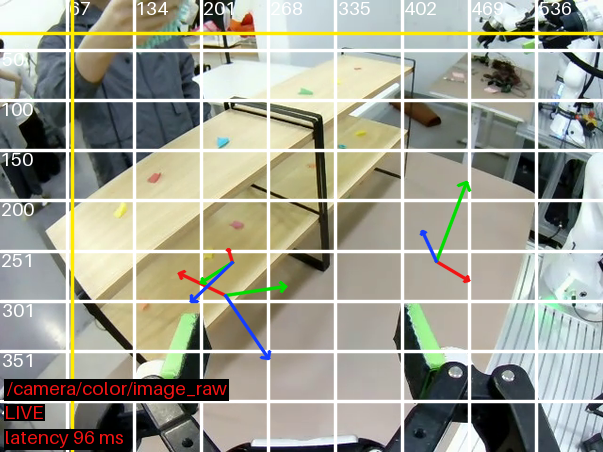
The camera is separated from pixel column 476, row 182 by 0.93 m.
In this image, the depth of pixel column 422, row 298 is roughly 0.67 m.
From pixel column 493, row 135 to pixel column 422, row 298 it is 2.89 m.
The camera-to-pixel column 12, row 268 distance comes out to 2.08 m.
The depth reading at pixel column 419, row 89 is 3.33 m.
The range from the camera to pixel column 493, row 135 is 2.85 m.
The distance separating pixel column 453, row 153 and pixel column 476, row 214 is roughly 2.16 m.
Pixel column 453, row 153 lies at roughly 2.73 m from the camera.
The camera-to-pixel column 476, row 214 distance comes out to 0.84 m.
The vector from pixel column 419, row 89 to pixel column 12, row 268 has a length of 4.27 m.
